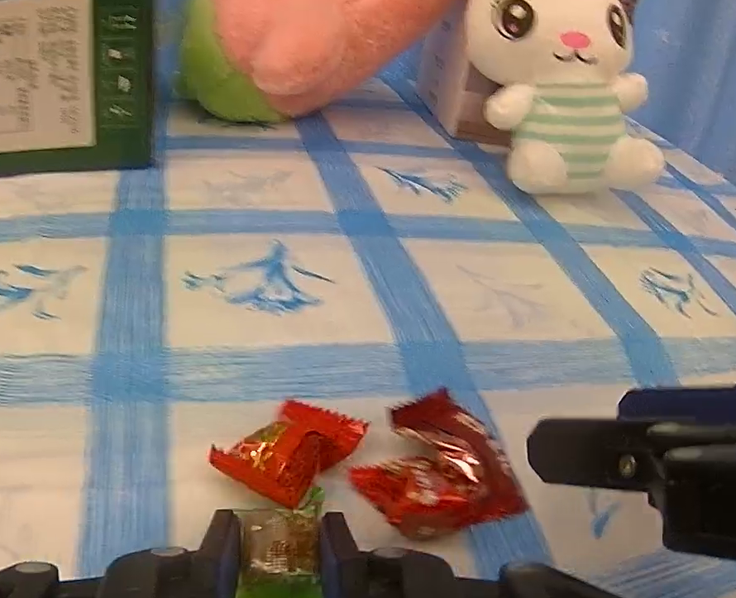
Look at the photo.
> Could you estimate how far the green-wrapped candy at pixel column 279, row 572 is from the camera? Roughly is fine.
125 mm
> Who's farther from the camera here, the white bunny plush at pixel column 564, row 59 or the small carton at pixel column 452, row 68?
the small carton
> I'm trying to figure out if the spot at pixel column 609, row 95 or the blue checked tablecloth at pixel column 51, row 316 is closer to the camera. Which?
the blue checked tablecloth at pixel column 51, row 316
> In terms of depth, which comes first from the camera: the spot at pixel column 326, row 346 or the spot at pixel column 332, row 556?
the spot at pixel column 332, row 556
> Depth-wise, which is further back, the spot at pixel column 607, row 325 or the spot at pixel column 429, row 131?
the spot at pixel column 429, row 131
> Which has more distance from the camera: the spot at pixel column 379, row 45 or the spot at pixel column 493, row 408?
the spot at pixel column 379, row 45
